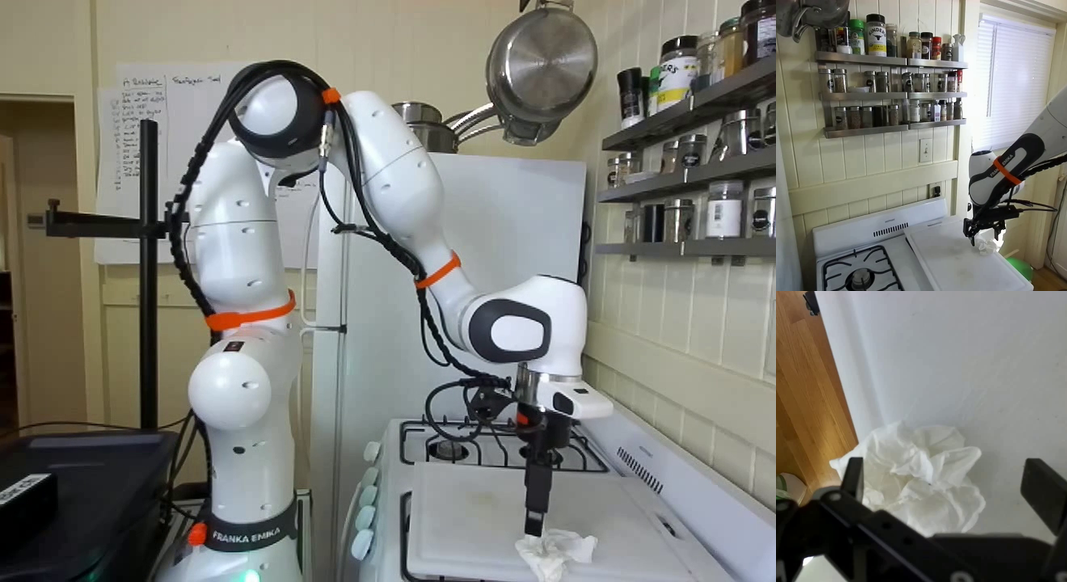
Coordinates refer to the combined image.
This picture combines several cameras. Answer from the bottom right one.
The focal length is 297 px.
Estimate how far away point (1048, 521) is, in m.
0.134
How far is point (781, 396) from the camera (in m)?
1.265
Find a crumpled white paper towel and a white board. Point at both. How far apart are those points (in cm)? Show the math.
Crumpled white paper towel: pixel (923, 473), depth: about 18.8 cm
White board: pixel (989, 372), depth: about 18.5 cm
Difference in the image plane: about 7.6 cm
Depth difference = 18.8 - 18.5 = 0.3 cm
Straight-line distance = sqrt(difference in the image plane^2 + depth difference^2) = sqrt(7.6^2 + 0.3^2) = 7.6 cm
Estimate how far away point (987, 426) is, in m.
0.196
